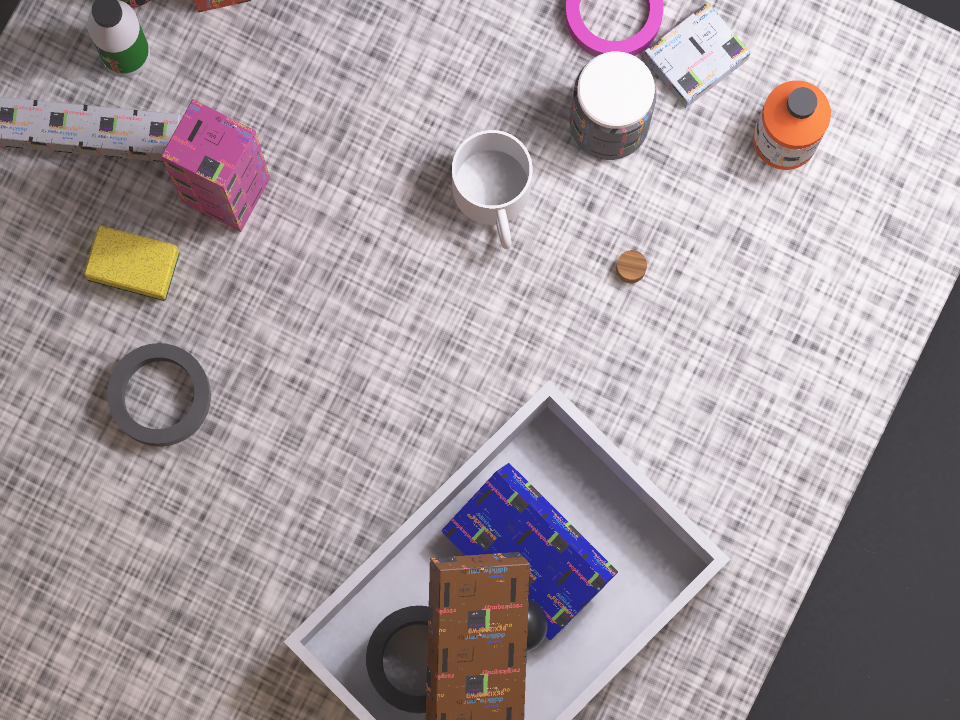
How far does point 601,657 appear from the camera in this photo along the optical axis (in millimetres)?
2725

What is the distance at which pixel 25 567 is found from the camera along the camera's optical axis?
2741 millimetres

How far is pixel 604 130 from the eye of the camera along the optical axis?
106.36 inches

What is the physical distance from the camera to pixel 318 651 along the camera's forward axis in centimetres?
272.5

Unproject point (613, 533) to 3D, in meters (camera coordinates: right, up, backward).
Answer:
(0.140, -0.181, -2.747)

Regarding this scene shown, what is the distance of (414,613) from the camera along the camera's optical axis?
2.684 metres

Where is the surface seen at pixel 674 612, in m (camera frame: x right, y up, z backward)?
(0.197, -0.256, -2.661)

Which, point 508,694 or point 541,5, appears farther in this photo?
point 541,5

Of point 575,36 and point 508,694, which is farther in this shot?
point 575,36

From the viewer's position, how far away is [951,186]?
2.815 meters

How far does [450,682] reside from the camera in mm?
2595

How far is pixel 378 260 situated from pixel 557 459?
0.937 feet

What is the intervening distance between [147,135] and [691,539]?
28.08 inches

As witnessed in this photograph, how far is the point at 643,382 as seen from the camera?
2.777 metres

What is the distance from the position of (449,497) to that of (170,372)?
0.330m

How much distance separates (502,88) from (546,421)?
14.40 inches

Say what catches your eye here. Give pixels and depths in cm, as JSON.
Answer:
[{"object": "sponge", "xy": [131, 263], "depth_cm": 276.4}, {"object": "mug", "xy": [492, 179], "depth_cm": 281.0}]
